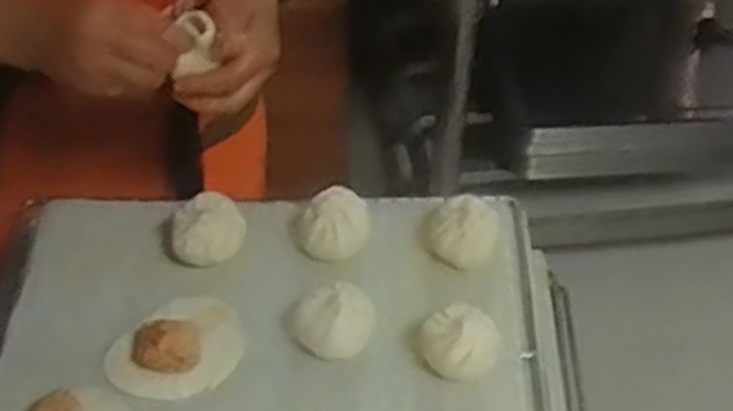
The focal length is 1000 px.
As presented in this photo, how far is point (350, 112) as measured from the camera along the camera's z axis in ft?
6.634

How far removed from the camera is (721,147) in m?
1.721

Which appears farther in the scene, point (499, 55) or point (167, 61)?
point (499, 55)

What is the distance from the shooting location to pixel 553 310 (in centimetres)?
77.8

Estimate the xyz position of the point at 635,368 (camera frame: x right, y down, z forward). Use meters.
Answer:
(0.437, 0.264, 1.586)

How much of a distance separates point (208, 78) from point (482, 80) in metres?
1.242

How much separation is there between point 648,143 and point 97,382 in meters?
1.271

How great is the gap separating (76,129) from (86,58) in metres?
0.155

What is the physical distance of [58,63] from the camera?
75.5cm

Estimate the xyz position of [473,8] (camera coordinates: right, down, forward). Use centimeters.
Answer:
(14.3, -26.0, 132.4)

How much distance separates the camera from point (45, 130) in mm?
854

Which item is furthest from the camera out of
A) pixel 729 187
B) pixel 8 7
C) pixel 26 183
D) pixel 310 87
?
pixel 310 87

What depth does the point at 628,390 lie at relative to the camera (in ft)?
5.137

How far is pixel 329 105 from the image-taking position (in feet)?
6.532

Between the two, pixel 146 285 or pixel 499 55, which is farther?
pixel 499 55

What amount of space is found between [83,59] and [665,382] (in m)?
1.166

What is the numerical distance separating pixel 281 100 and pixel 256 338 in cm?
125.4

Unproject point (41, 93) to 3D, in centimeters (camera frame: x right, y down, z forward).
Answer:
(-26.1, -8.9, 82.2)

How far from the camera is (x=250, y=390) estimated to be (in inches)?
27.56

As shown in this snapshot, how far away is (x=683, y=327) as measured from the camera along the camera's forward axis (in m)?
1.625

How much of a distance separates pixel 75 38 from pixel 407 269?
29.3cm

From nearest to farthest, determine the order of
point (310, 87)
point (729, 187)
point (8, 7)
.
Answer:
1. point (8, 7)
2. point (729, 187)
3. point (310, 87)

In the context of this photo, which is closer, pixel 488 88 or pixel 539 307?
pixel 539 307
